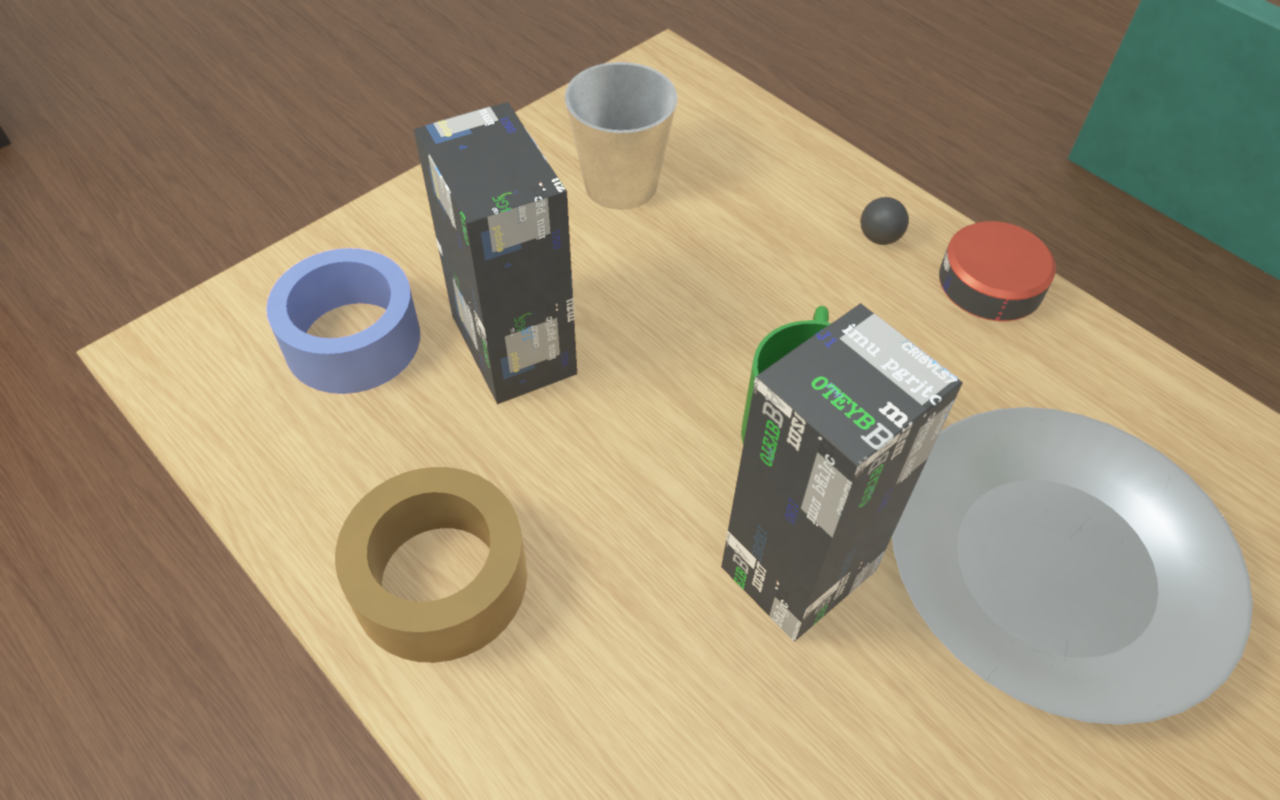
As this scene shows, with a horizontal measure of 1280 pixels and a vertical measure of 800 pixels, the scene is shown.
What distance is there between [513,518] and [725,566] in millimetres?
143

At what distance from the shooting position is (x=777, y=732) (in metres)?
0.60

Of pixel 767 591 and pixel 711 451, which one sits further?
pixel 711 451

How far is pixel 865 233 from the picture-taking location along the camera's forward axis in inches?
32.72

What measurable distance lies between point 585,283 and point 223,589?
2.636ft

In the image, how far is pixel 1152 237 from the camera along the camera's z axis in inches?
68.86

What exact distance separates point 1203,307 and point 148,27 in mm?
2094

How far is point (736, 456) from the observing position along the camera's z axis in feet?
2.35

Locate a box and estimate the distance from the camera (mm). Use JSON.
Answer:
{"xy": [831, 465], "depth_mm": 482}

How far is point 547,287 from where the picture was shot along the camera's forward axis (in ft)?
2.19

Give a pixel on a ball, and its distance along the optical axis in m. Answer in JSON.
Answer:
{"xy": [884, 220], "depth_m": 0.814}

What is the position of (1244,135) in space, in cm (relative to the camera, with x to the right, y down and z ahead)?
(97.1, -42.5, 159.8)

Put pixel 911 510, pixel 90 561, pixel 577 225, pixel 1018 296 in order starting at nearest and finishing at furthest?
1. pixel 911 510
2. pixel 1018 296
3. pixel 577 225
4. pixel 90 561

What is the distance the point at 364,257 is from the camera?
0.76 meters

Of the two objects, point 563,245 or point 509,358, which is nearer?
point 563,245

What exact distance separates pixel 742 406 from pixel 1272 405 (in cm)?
120.0

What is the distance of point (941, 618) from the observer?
0.62 metres

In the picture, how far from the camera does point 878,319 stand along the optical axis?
517mm

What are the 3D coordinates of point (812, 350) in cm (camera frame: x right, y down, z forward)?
(8.7, -2.5, 50.4)
